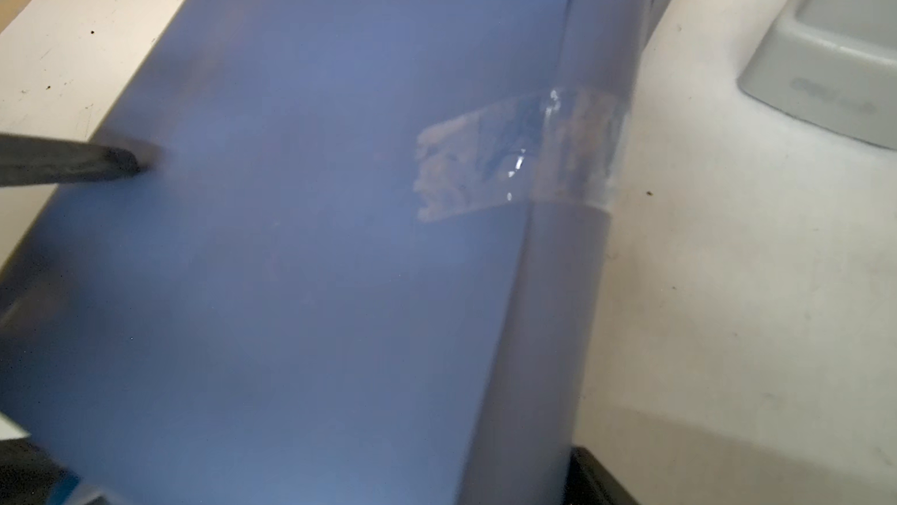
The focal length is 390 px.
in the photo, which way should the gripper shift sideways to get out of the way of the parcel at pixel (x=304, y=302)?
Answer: right
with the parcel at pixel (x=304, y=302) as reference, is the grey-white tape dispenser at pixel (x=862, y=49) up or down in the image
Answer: up
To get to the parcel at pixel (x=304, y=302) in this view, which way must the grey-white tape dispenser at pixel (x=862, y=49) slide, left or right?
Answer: left
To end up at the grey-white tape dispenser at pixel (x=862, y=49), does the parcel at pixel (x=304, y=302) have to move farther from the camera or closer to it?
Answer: farther
